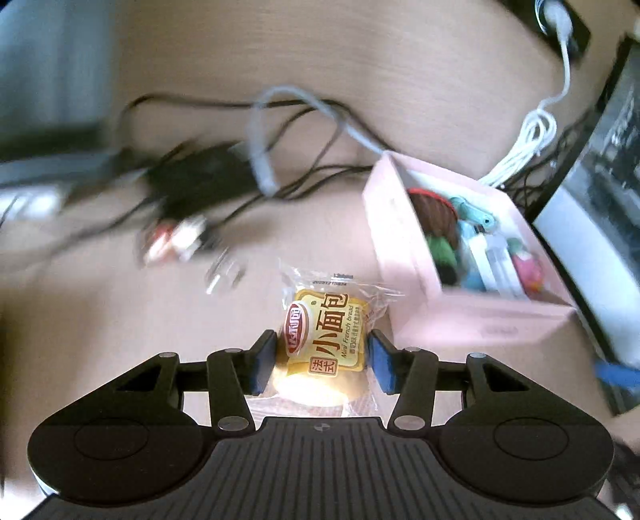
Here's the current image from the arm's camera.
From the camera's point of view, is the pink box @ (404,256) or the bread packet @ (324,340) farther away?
The pink box is the more distant one.
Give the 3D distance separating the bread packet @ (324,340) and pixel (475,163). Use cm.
That's roughly 39.9 centimeters.
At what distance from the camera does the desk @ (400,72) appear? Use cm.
Estimated at 27.1 centimeters.
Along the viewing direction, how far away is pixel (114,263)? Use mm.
Maybe 197 millimeters.
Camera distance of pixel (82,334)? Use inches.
About 6.1 inches from the camera.
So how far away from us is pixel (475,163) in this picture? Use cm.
About 39.5 centimeters.
